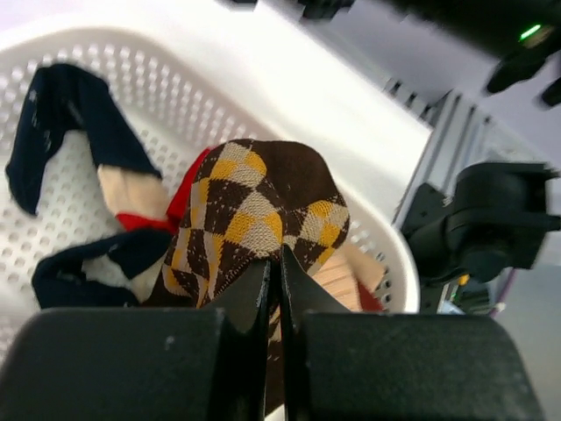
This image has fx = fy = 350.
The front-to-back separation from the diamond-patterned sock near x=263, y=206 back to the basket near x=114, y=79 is 16.6 cm.
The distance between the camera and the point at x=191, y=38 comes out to 40.2 cm.
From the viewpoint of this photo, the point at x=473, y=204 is 27.5 cm away.
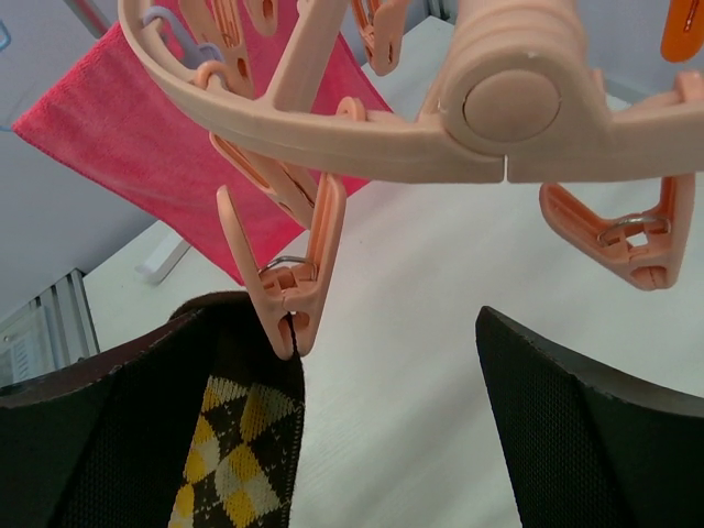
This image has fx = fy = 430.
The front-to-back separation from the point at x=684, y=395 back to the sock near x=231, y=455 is 7.1 cm.
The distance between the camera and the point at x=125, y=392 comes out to 9.0 cm.
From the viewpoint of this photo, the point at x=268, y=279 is 11.6 cm away.
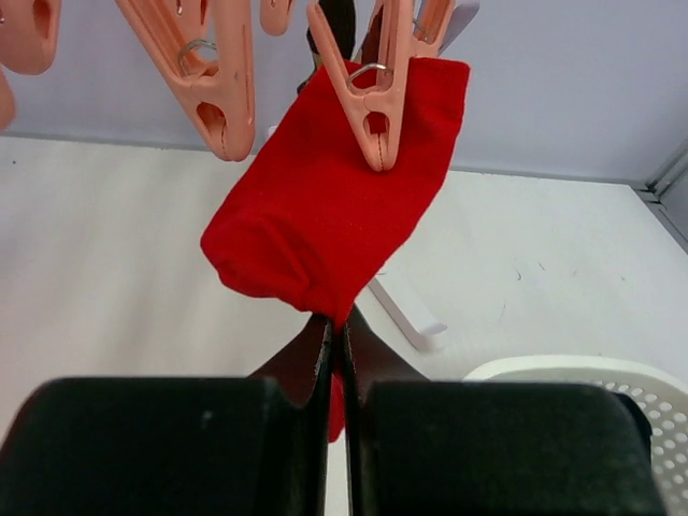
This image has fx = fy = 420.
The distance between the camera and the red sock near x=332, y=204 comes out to 12.2 cm.
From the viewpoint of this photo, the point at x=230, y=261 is 13.7 cm away.
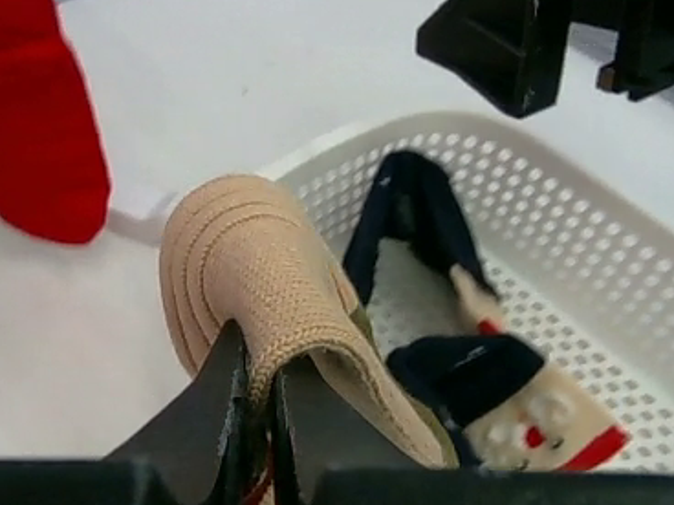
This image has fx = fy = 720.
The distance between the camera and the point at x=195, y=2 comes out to 66.9 cm.
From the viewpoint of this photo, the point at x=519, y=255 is 49.2 cm away.
